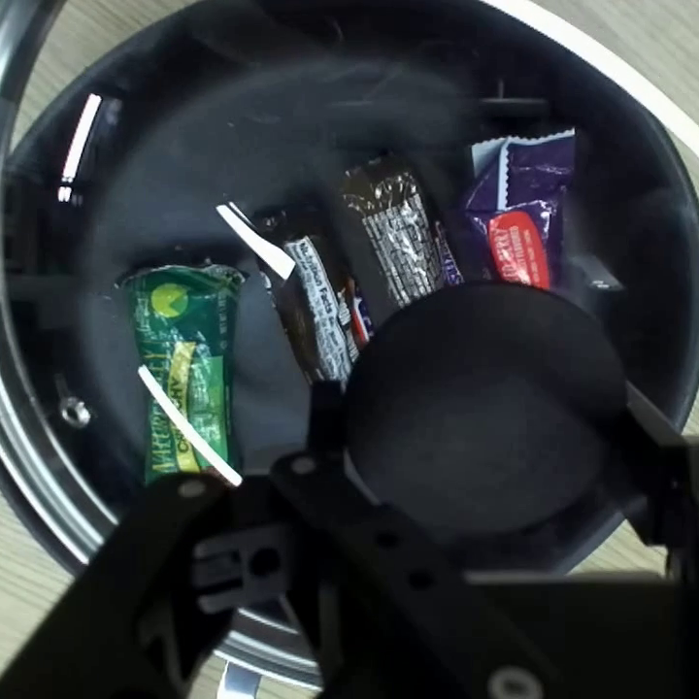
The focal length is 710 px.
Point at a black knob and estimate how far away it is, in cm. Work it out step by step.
Pixel: (483, 407)
Edge pixels: (349, 410), (621, 410)
Size in the image = 621 − 349 = 272 px
Actual size ≈ 5.6 cm
Distance = focal length × actual size ÷ size in the image = 710 × 5.6 ÷ 272 = 14.6 cm
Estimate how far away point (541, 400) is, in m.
0.145
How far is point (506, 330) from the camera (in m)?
0.145
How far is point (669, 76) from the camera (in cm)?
29.7
